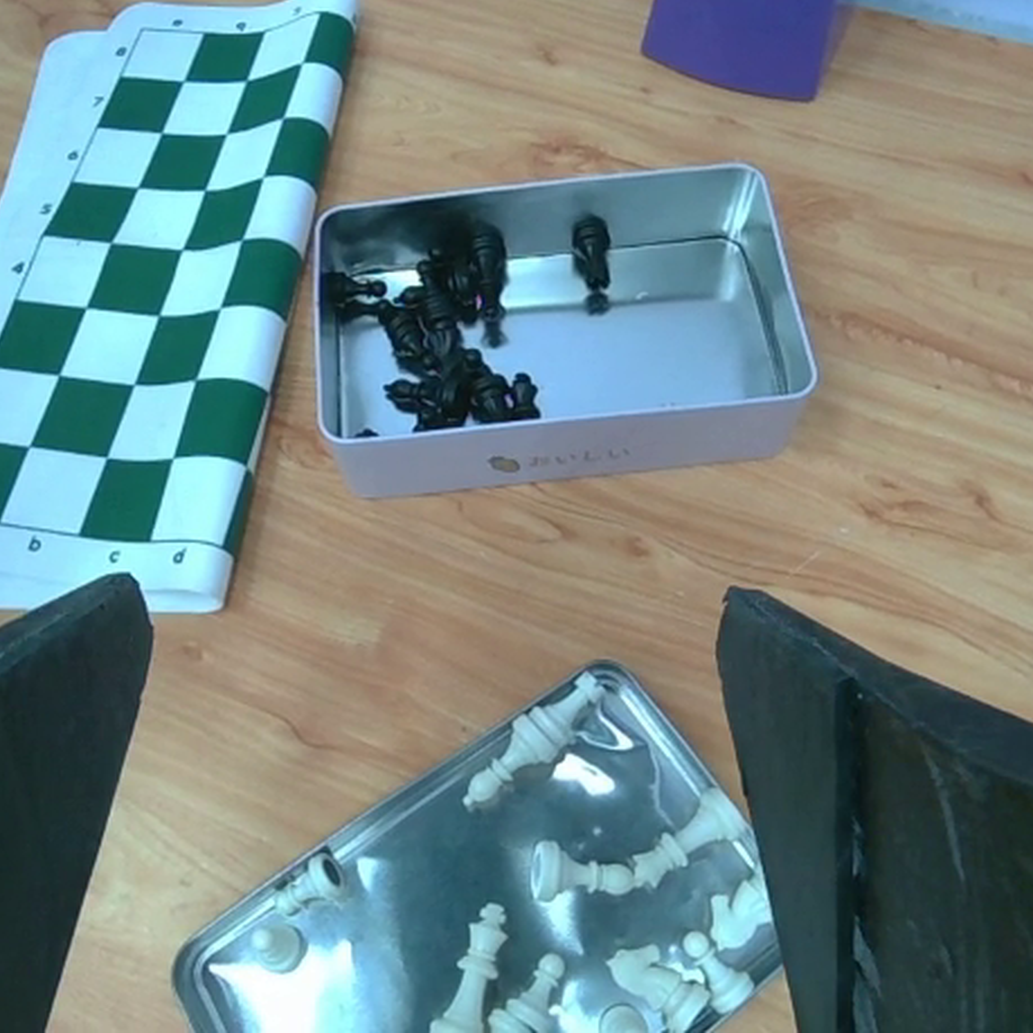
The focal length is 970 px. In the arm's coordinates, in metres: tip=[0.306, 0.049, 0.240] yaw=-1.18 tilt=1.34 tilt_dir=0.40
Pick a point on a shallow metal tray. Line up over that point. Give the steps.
Shallow metal tray: pixel (426, 858)
Spot straight below the gripper: (481, 813)
Offset right in the image ≈ -0.019 m
Offset up in the image ≈ -0.015 m
Image right, in the arm's axes = (cos(yaw), sin(yaw)) = (cos(-1.18), sin(-1.18)) = (0.381, -0.925)
Image up, in the arm's axes = (-sin(yaw), cos(yaw)) = (0.925, 0.381)
Move = offset right · image right + offset up · image up = -0.019 · (0.381, -0.925) + (-0.015) · (0.925, 0.381) = (-0.021, 0.012) m
Target = tip + move = (0.306, 0.049) + (-0.021, 0.012) = (0.285, 0.061) m
Distance to move = √((-0.021)² + 0.012²) = 0.024 m
Lined up before the move (within 0.02 m)? 0.024 ≥ 0.02, so no
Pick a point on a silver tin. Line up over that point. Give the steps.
Silver tin: pixel (671, 379)
Spot straight below the gripper: (481, 813)
Offset right in the image ≈ 0.085 m
Offset up in the image ≈ 0.181 m
Image right, in the arm's axes = (cos(yaw), sin(yaw)) = (cos(-1.18), sin(-1.18)) = (0.381, -0.925)
Image up, in the arm's axes = (-sin(yaw), cos(yaw)) = (0.925, 0.381)
Move = offset right · image right + offset up · image up = 0.085 · (0.381, -0.925) + 0.181 · (0.925, 0.381) = (0.200, -0.010) m
Target = tip + move = (0.306, 0.049) + (0.200, -0.010) = (0.506, 0.039) m
Distance to move = √(0.200² + (-0.010)²) = 0.200 m
Lined up before the move (within 0.02 m)? 0.200 ≥ 0.02, so no
